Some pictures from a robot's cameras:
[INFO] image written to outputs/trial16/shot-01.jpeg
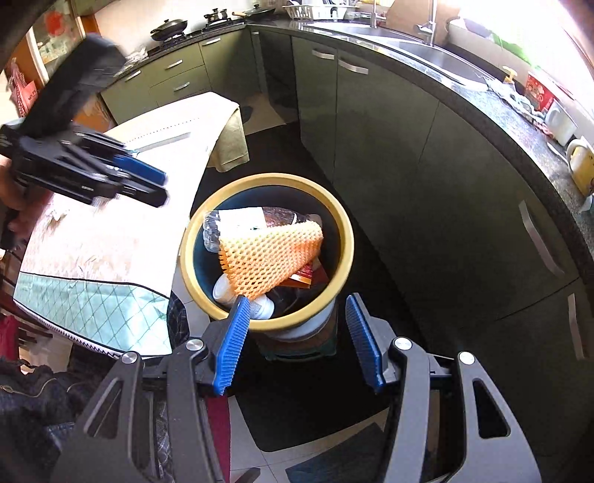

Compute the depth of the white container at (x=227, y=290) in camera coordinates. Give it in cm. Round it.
28 centimeters.
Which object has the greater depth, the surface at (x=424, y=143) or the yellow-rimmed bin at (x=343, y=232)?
The surface at (x=424, y=143).
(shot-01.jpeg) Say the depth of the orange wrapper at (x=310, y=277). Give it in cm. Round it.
32 centimeters.
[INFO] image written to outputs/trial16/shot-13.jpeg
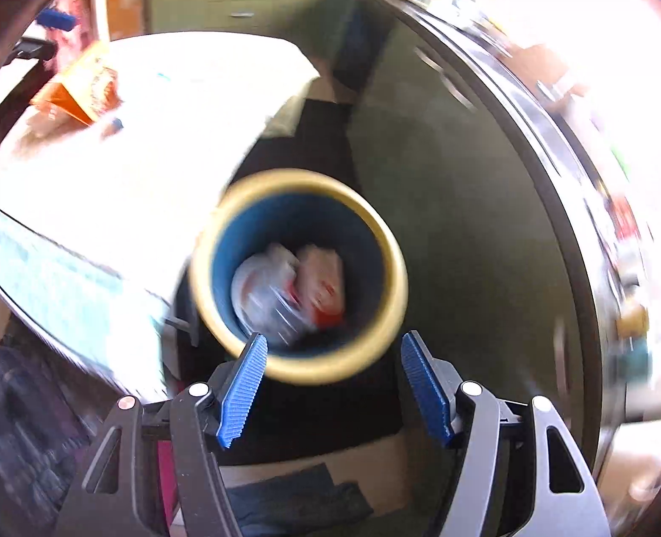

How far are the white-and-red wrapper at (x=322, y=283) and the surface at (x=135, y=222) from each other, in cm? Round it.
26 centimeters.
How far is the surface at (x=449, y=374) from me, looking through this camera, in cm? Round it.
9 centimeters.
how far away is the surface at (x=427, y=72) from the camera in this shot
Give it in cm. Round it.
54 centimeters.
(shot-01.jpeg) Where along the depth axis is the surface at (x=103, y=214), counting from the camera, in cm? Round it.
29 centimeters.
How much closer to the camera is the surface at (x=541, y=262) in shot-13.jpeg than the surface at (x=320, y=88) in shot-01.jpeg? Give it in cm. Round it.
40 centimeters.
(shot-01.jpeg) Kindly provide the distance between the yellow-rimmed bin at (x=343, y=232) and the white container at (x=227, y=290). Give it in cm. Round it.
16 centimeters.
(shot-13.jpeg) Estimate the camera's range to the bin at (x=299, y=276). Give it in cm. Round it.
39 centimeters.
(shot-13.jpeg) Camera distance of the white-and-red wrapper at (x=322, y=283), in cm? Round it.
37 centimeters.
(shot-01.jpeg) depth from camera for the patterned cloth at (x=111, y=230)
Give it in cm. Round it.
27 centimeters.
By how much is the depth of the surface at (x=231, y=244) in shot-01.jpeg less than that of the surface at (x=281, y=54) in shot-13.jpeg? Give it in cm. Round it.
8 centimeters.
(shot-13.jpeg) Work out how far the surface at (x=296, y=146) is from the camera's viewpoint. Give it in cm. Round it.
113 centimeters.
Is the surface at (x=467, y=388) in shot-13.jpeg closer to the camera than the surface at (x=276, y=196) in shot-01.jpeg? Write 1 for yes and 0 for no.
1
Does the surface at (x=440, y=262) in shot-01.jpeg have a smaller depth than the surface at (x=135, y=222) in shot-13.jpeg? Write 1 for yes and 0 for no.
0
